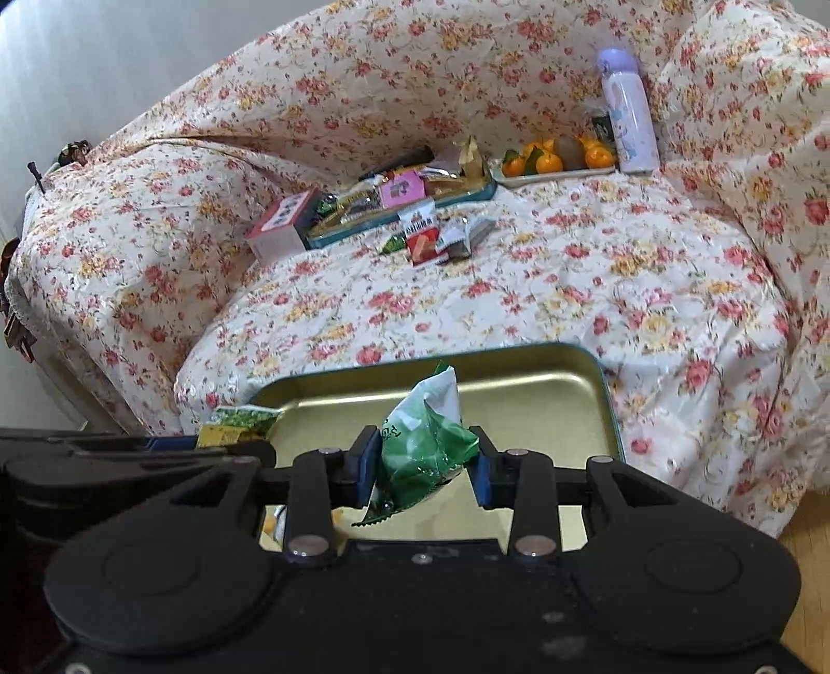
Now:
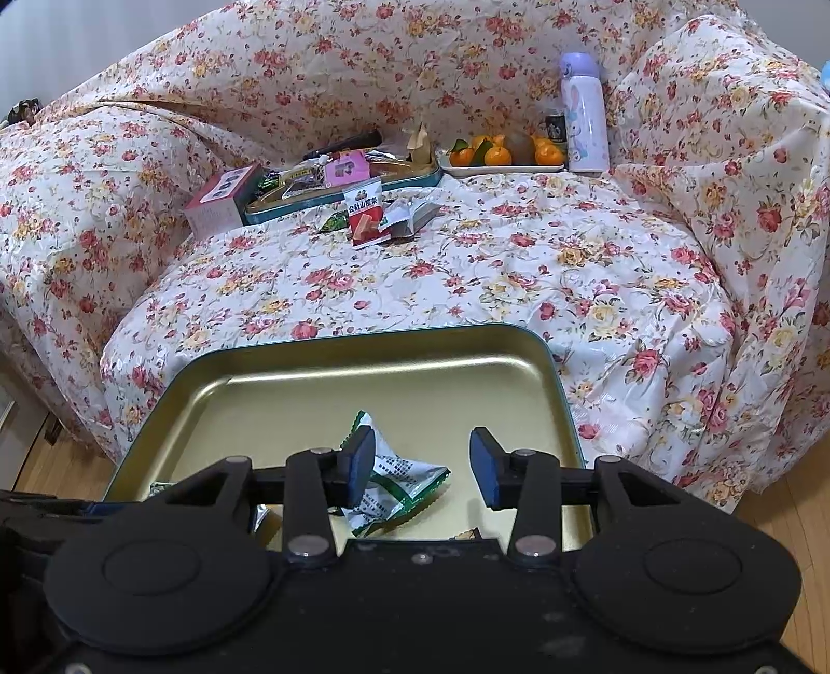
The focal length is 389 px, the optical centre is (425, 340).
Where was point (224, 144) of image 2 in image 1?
[279, 171]
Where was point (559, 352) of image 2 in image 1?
[613, 366]
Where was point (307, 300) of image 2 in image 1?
[370, 324]
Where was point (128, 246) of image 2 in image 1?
[194, 277]
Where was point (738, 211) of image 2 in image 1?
[786, 205]
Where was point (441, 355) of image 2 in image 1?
[499, 375]
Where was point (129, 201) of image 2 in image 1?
[191, 235]
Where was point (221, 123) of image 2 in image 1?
[274, 151]
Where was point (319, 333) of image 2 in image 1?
[383, 357]
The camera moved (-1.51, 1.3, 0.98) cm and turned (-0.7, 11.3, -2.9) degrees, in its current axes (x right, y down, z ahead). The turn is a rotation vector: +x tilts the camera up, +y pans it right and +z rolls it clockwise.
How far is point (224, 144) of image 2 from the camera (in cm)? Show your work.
Same point in image 1: (279, 171)
Lens distortion: too large to triangulate
Depth by eye ~ 57.4 cm
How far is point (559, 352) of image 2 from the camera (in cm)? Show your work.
Same point in image 1: (613, 366)
Lens distortion: too large to triangulate
Depth by eye ~ 27.1 cm
